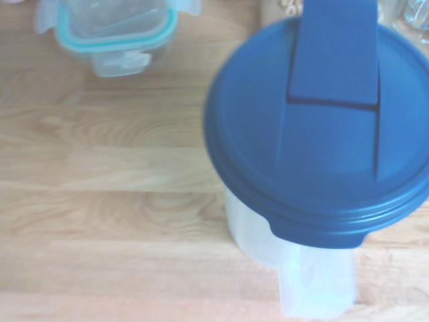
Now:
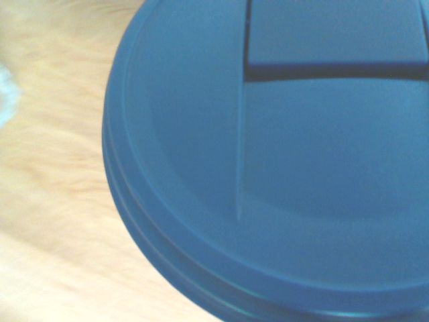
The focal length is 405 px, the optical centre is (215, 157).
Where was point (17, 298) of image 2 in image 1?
out of view
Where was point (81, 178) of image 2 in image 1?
[17, 221]
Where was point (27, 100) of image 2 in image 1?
out of view
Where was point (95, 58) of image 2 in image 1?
[4, 116]
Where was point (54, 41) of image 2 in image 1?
out of view
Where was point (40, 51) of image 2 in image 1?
out of view
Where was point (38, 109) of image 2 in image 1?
out of view
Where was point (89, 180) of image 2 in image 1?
[25, 221]
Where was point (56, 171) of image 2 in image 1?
out of view
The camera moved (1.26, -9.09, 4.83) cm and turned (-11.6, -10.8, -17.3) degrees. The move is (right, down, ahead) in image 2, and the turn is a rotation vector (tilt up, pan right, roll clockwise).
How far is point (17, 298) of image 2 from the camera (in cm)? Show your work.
Same point in image 1: out of view, so can't triangulate
Estimated depth ≈ 37.6 cm
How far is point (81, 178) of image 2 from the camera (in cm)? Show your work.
Same point in image 1: (17, 221)
Lens distortion: small
Without the rotation = (17, 221) rotated by (11.6, 10.8, 17.3) degrees = (106, 91)
Shift in y = 91 - 178 = -87 px
Pixels from centre = 91 - 157 = -66 px
Depth = (focal length * move down - pixels from centre * move ahead) / shift = (405 * (-9.09) - (-66) * 4.83) / (-87) = (-3681.45 - (-318.78)) / (-87) = -3362.67 / (-87) = 38.7 cm
